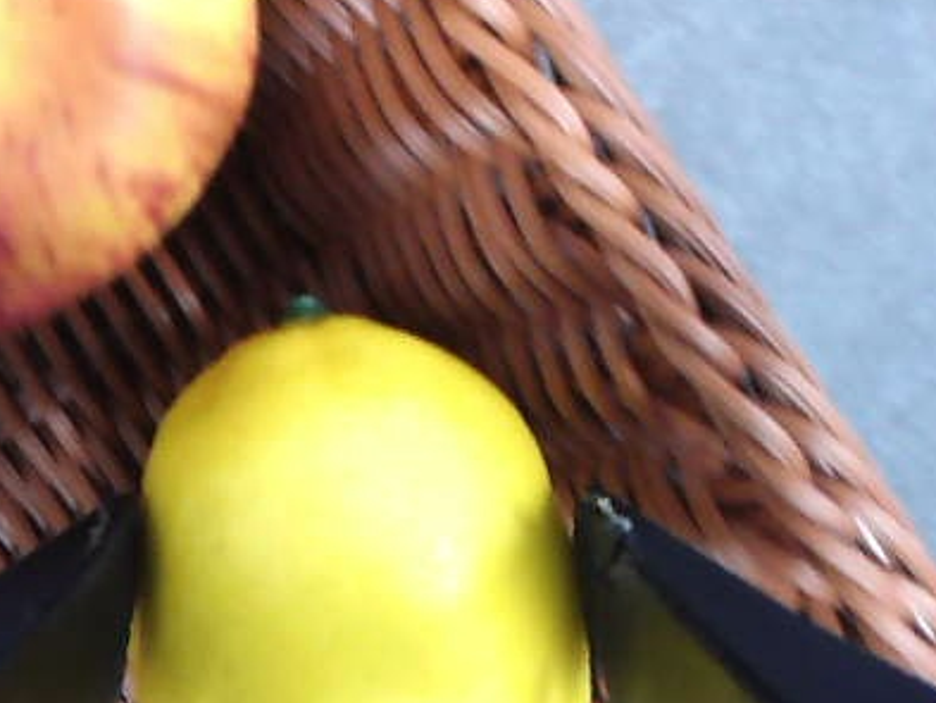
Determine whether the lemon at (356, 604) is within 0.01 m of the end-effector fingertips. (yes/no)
no
